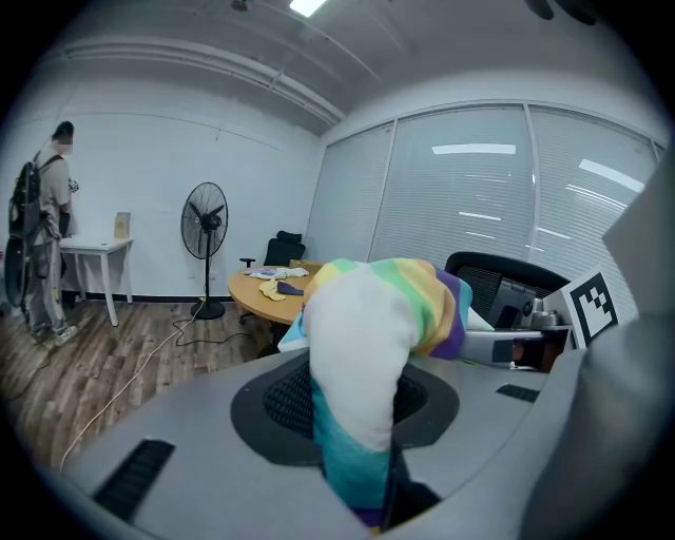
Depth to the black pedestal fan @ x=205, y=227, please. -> roughly 128 centimeters
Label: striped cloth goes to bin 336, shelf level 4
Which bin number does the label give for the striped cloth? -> Bin 336
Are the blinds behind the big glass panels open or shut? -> They look shut, covering the glass panels.
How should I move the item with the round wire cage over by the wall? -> Switch it off and unplug it first, then lift it by its pole while keeping fingers out of the cage.
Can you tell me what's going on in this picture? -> A wide-angle view of a room with a wood-look floor shows a colourful striped cloth close to the camera, a round wooden table with some fabric on it, a black fan, and a person wearing a backpack beside a white table.
